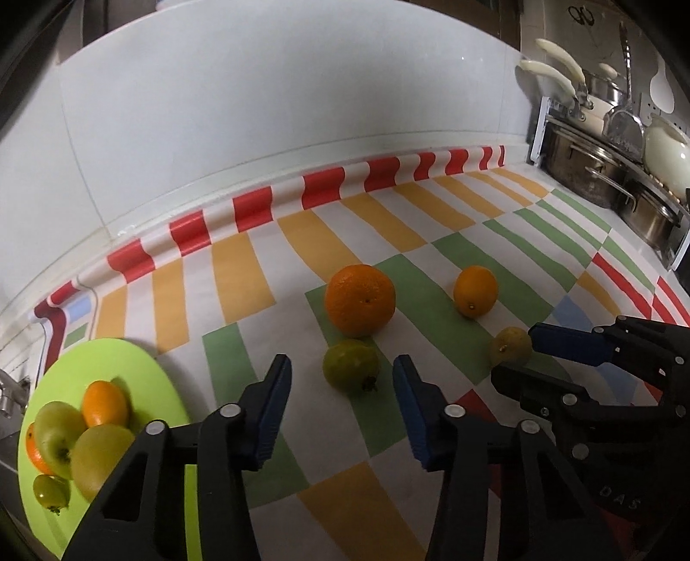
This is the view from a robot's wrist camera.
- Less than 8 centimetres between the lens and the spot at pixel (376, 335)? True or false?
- False.
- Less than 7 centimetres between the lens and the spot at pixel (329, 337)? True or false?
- False.
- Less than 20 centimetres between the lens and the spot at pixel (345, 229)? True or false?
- False.
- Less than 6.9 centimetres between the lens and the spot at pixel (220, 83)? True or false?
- False.
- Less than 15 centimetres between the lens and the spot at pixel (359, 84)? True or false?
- False.
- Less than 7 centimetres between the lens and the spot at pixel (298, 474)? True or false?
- False.
